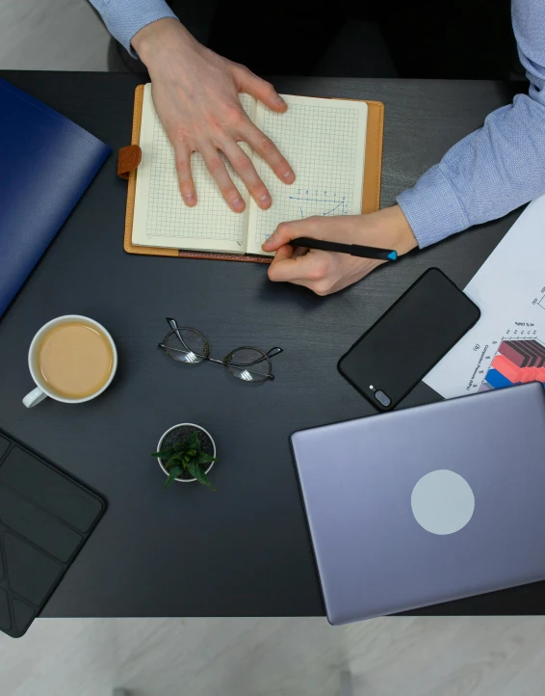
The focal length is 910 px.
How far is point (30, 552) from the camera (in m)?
1.025
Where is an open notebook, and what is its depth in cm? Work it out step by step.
Pixel: (212, 219)
Opposite edges: (127, 215), (379, 140)
Span in the image = sqrt((379 - 127)^2 + (215 - 140)^2) = 263 px
Actual span ≈ 30.4 cm
Distance from the camera = focal length * actual span / span in the image = 910 * 30.4 / 263 = 105.2 cm
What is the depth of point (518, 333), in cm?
105.6
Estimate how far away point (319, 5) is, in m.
1.284
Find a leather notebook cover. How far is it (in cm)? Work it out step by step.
Pixel: (135, 156)
Opposite edges: (127, 197), (381, 164)
Span in the image = sqrt((381 - 127)^2 + (197 - 164)^2) = 256 px
Actual span ≈ 29.9 cm
Distance from the camera = focal length * actual span / span in the image = 910 * 29.9 / 256 = 106.3 cm
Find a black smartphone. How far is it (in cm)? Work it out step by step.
Pixel: (408, 339)
Opposite edges: (358, 390), (457, 288)
Span in the image = sqrt((457 - 358)^2 + (390 - 288)^2) = 142 px
Actual span ≈ 16.3 cm
Distance from the camera = focal length * actual span / span in the image = 910 * 16.3 / 142 = 104.5 cm
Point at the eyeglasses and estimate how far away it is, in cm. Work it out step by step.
Pixel: (200, 352)
Opposite edges: (164, 338), (272, 369)
Span in the image = sqrt((272 - 164)^2 + (369 - 338)^2) = 112 px
Actual span ≈ 12.8 cm
Distance from the camera = focal length * actual span / span in the image = 910 * 12.8 / 112 = 104.0 cm
